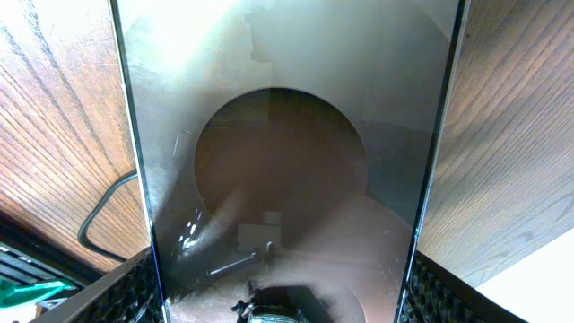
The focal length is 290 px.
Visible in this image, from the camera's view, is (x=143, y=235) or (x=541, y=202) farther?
(x=541, y=202)

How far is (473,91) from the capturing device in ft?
0.703

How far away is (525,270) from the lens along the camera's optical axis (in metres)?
0.619

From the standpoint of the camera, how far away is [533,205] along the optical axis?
1.304 feet

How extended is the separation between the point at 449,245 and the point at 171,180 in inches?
20.33

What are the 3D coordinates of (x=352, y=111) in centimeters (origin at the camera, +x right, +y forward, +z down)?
(1.6, 7.4, -1.3)

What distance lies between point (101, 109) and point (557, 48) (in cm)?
30.3

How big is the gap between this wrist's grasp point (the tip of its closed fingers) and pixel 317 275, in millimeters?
12

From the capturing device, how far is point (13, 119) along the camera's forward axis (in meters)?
0.184

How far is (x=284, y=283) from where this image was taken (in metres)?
0.089

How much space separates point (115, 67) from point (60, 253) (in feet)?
0.899

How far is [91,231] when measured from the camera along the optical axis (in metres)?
0.301

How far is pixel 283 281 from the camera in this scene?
3.49 inches

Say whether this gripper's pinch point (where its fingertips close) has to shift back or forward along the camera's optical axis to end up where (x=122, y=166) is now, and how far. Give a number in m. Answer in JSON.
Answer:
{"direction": "forward", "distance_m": 0.134}

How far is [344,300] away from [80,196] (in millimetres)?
258

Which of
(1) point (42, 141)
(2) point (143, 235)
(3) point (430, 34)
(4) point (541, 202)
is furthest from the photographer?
(4) point (541, 202)

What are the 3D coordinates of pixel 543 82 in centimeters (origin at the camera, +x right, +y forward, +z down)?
(19.1, 21.7, -5.9)

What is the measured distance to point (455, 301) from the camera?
6.4cm

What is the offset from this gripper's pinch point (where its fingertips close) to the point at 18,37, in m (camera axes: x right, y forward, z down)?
(-0.136, 0.051, -0.097)

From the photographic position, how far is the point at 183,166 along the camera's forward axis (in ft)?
0.264

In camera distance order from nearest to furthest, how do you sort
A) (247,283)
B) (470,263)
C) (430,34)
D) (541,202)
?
(430,34) < (247,283) < (541,202) < (470,263)

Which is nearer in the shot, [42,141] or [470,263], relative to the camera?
[42,141]

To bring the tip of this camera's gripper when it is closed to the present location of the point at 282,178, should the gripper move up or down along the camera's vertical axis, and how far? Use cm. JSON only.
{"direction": "up", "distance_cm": 2.9}

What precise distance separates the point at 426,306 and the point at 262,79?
73 mm

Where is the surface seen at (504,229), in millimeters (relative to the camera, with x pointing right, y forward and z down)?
(341, 457, 107)

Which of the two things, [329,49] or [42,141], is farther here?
[42,141]

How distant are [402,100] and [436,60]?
0.012 meters
